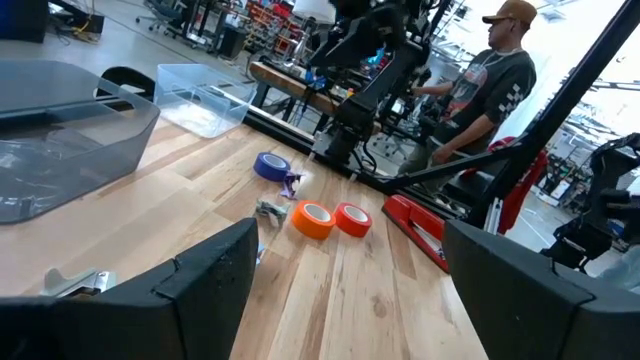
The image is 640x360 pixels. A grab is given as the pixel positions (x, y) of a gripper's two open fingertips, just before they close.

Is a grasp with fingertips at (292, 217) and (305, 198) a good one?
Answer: No

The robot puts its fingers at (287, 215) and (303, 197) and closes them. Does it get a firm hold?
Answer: No

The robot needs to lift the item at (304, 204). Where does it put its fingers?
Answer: [[287, 210], [335, 235]]

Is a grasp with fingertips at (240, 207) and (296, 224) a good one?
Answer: No

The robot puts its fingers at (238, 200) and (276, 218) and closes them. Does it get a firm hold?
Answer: No

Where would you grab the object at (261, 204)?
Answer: [[253, 204], [288, 221]]

